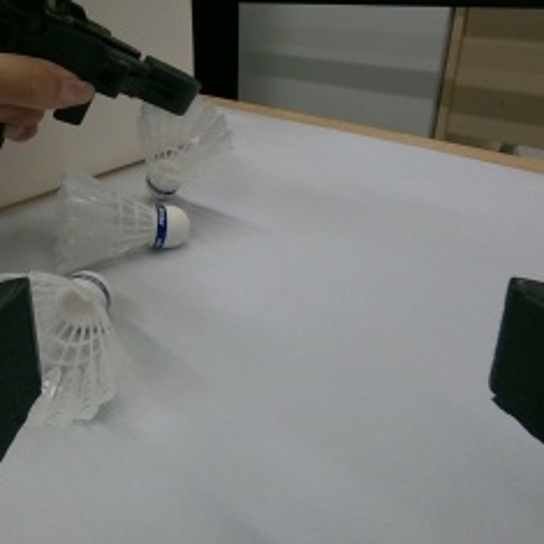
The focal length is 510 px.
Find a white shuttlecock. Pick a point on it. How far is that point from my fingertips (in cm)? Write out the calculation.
Where the fingertips would meet: pixel (258, 295), depth ~ 11.2 cm
White shuttlecock: pixel (109, 225), depth ~ 28.4 cm
Ahead = object depth - fingertip depth = 28.4 - 11.2 = 17.2 cm
Right of the fingertips ~ -7.0 cm
Down from the fingertips ~ -2.9 cm
Straight-line distance = sqrt(ahead**2 + right**2 + down**2) = sqrt(17.2**2 + (-7.0)**2 + (-2.9)**2) = 18.8 cm
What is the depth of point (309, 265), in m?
0.29
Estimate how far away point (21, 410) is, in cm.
8.5
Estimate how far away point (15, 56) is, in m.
0.23
